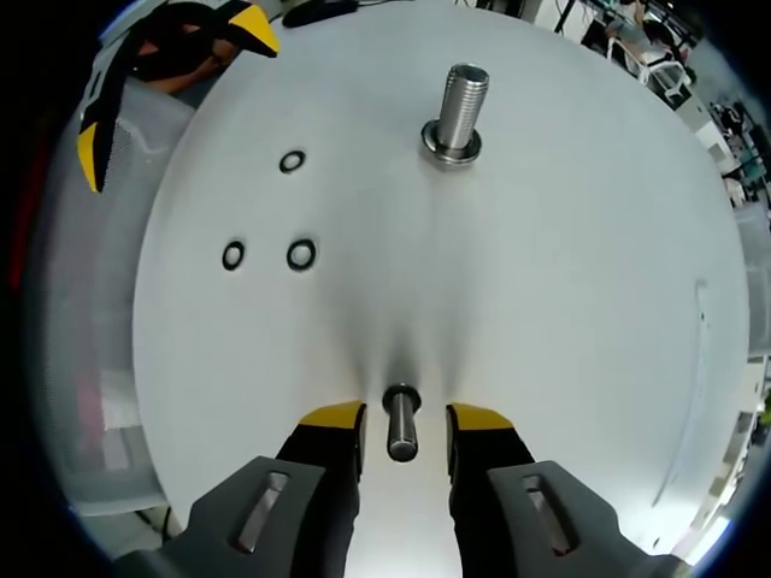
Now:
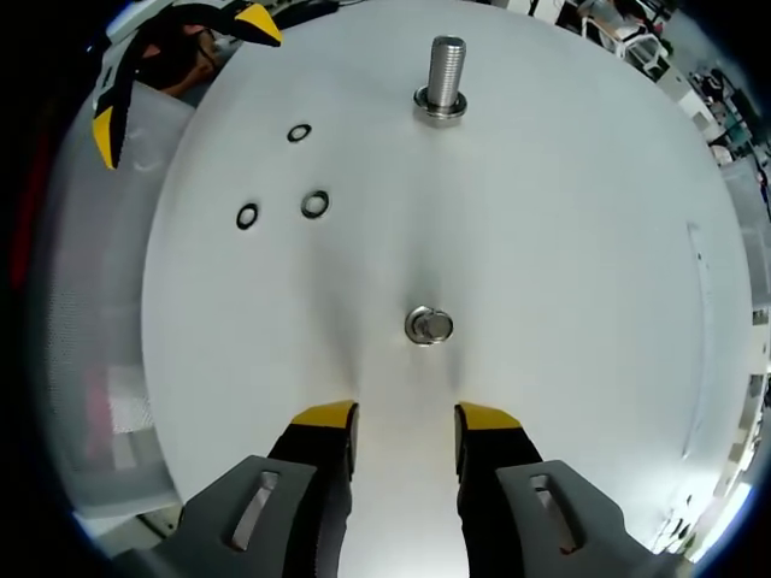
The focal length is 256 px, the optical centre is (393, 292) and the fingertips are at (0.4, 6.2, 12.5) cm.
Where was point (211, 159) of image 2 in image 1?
[203, 178]
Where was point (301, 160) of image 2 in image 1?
[293, 196]
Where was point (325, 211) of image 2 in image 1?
[312, 263]
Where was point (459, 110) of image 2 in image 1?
[472, 154]
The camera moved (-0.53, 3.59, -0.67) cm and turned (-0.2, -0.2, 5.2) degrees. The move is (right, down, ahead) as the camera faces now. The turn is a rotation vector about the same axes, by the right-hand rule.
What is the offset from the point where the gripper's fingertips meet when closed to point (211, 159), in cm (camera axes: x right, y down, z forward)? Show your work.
In image 1: (203, 178)
Lens distortion: too large to triangulate
Depth by eye ~ 15.6 cm
Right of the camera ~ -15.6 cm
Down from the camera ~ -11.5 cm
From the fingertips = (right, down, depth) - fingertips = (-15.6, -11.5, 15.6) - (0.4, 6.2, 12.5) = (-16.0, -17.7, 3.1) cm
Between the fingers? no
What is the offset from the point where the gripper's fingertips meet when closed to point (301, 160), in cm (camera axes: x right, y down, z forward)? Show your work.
In image 1: (293, 196)
Lens distortion: too large to triangulate
Depth by eye ~ 14.9 cm
Right of the camera ~ -6.2 cm
Down from the camera ~ -9.0 cm
From the fingertips = (right, down, depth) - fingertips = (-6.2, -9.0, 14.9) - (0.4, 6.2, 12.5) = (-6.6, -15.2, 2.4) cm
Between the fingers? no
